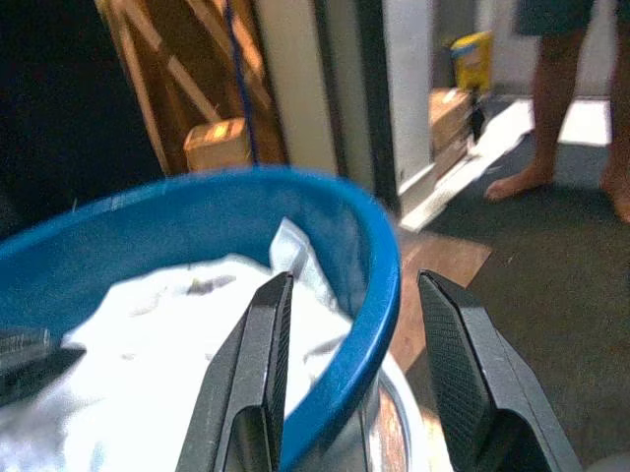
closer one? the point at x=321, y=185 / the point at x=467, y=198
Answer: The point at x=321, y=185, it seems.
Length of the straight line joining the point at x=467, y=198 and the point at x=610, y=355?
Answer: The distance is about 60.1 centimetres.
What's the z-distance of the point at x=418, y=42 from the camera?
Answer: 104.6 centimetres from the camera.
